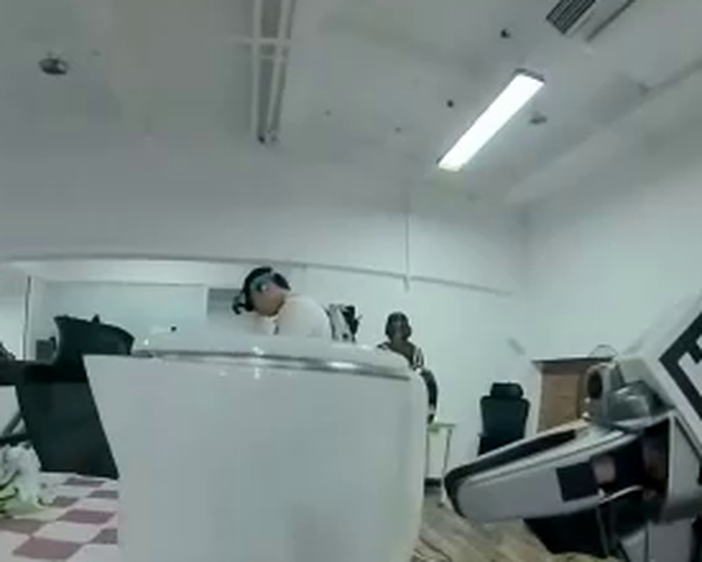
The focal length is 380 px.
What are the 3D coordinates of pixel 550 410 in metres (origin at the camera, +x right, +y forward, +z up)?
(2.075, 3.754, -1.175)

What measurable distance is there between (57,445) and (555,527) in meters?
0.975

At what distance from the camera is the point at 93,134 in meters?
3.417

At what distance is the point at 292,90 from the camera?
3.393m

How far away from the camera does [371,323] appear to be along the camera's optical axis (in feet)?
12.526

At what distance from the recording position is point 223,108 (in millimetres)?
3543

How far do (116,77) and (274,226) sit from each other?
191.2 centimetres

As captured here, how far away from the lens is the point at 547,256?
4114mm

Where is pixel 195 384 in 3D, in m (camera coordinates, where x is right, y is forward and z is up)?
(-0.051, 0.117, -0.032)

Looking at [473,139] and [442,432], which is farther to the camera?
[442,432]

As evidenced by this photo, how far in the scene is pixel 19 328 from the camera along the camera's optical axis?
3.938 metres

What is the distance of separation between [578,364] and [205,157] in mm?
3980

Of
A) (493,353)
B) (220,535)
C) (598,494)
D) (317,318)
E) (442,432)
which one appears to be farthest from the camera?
(493,353)

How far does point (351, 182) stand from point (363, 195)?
0.176 meters

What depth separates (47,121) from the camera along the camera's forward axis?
10.797 ft

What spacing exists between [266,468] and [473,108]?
12.568ft

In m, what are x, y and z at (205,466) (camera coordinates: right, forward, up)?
(-0.046, 0.107, -0.058)

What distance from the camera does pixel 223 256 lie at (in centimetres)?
350.1

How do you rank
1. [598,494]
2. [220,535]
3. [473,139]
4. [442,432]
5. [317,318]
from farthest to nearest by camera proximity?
1. [442,432]
2. [473,139]
3. [317,318]
4. [598,494]
5. [220,535]

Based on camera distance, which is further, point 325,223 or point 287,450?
point 325,223

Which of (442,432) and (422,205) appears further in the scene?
(422,205)

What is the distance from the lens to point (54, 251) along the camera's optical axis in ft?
10.109

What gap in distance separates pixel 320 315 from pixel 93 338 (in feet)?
3.473
